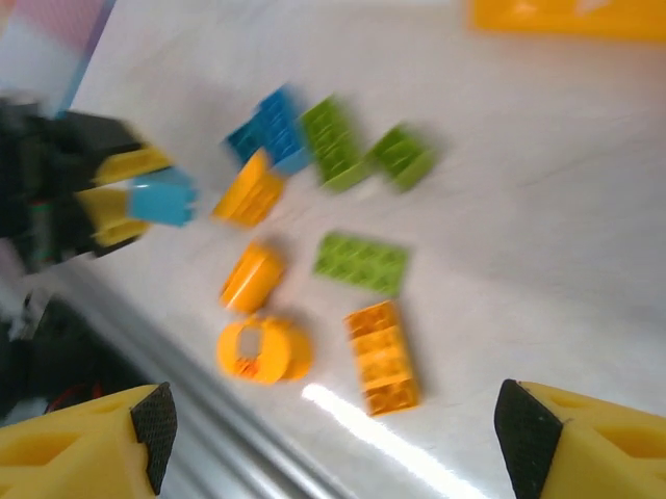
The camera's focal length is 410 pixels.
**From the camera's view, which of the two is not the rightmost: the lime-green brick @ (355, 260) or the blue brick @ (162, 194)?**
the blue brick

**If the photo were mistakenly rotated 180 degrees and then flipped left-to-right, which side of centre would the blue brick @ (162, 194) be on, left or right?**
left

